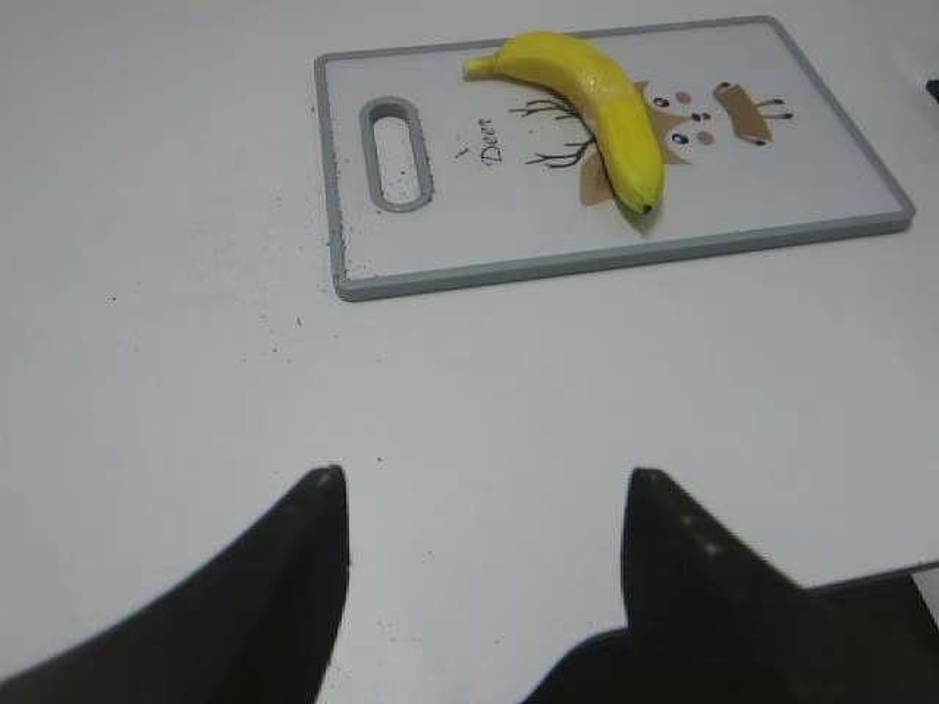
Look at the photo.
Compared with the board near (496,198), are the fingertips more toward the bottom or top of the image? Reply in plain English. The fingertips are closer to the bottom edge than the board near (496,198).
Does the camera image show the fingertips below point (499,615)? No.
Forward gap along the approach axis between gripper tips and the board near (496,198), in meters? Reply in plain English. 0.360 metres.
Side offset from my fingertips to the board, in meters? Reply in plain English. About 0.010 metres right, I think.
